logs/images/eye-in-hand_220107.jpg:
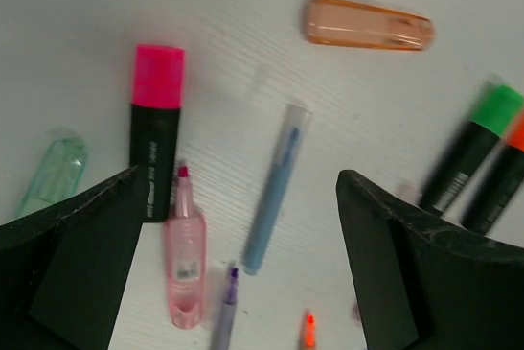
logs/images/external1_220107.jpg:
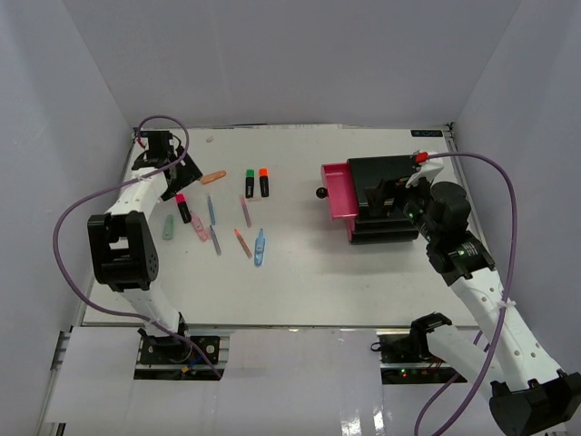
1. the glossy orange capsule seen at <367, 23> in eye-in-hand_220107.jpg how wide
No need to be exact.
1 inch
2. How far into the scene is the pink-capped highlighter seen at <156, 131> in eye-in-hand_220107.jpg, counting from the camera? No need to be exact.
8 inches
